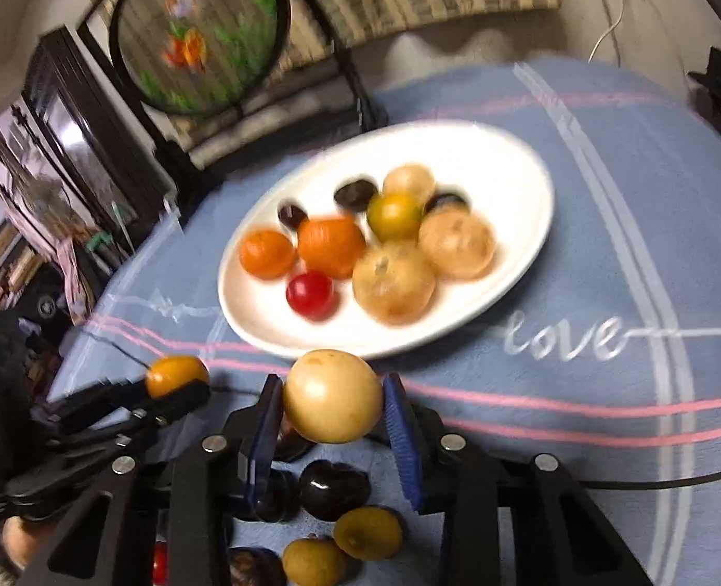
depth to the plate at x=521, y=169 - 0.192 m
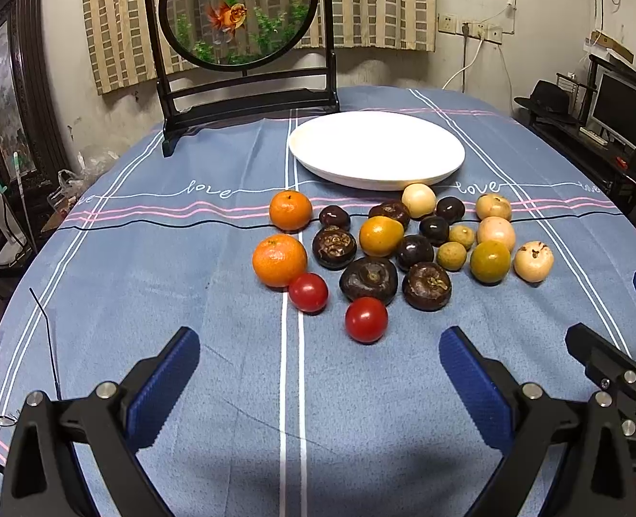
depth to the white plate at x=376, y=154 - 0.413 m
